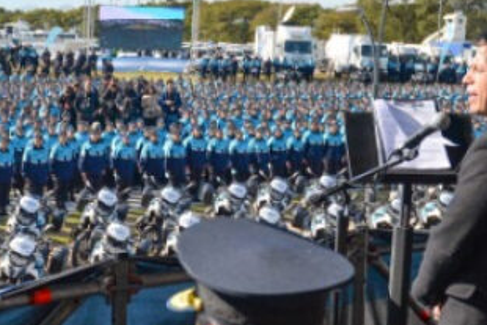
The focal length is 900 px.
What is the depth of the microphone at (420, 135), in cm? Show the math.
Opposite edges: (400, 153), (449, 115)
Physical size parallel to the image plane ≈ 23.0 cm
Size in the image = √((449 − 400)² + (153 − 115)²) = 62 px
Distance from the camera = focal length × physical size ÷ size in the image = 900 × 23.0 ÷ 62 = 333.9 cm
